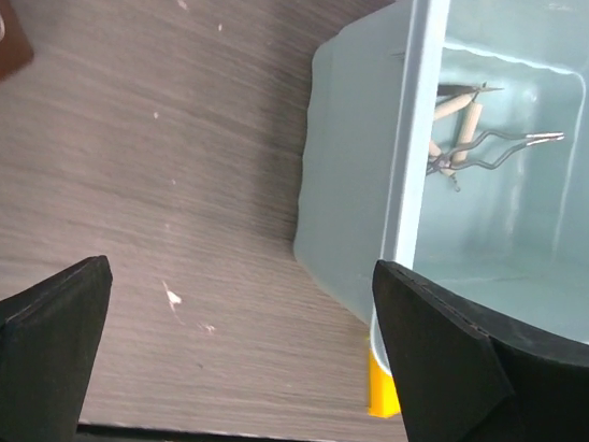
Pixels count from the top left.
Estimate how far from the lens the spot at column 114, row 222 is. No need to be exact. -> 12 in
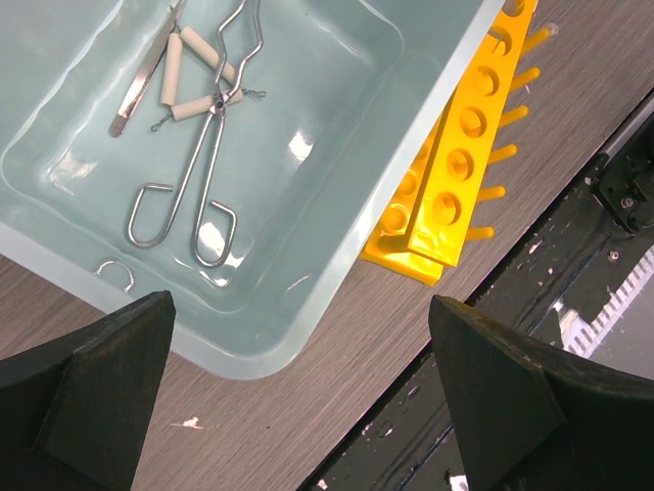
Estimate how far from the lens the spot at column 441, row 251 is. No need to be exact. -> 12 in
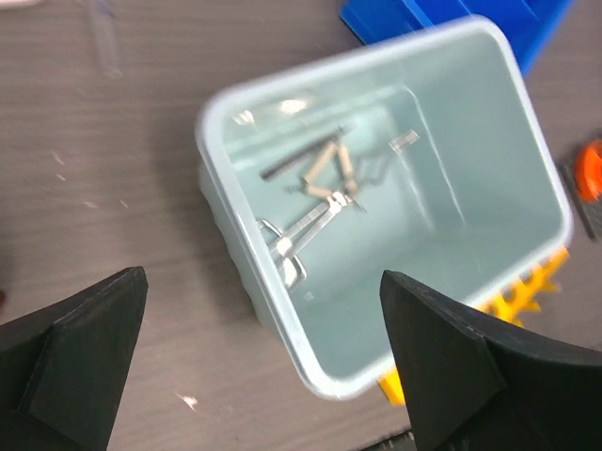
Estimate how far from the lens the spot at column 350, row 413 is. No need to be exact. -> 17 in
